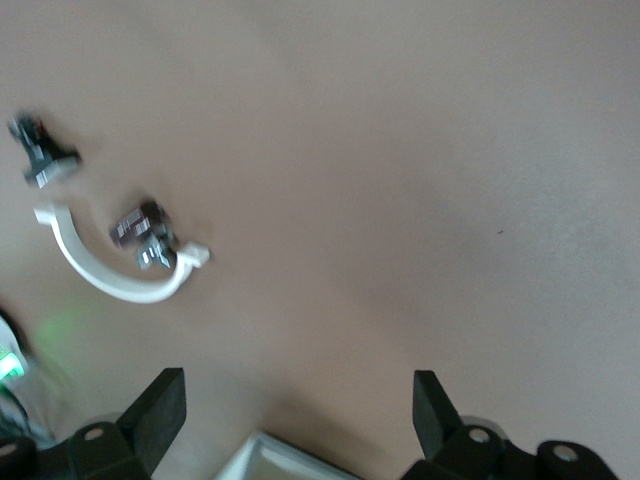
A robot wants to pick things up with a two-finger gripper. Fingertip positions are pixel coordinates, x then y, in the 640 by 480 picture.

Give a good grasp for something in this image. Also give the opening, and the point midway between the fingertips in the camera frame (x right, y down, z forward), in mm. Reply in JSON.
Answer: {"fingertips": [[136, 305], [153, 268]], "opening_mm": 75, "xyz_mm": [-221, 53, 478]}

